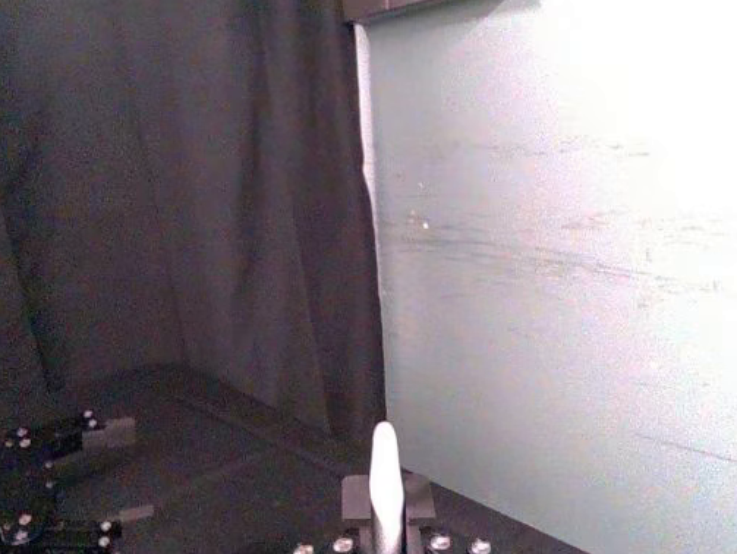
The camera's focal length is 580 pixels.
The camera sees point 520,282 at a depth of 770 mm.
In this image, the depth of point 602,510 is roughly 754 mm.
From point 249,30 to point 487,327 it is 539 mm.
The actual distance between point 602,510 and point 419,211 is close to 472 mm.
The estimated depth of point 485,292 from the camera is 812 mm.
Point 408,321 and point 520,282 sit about 214 mm from each other.
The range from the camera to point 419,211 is 860 mm.
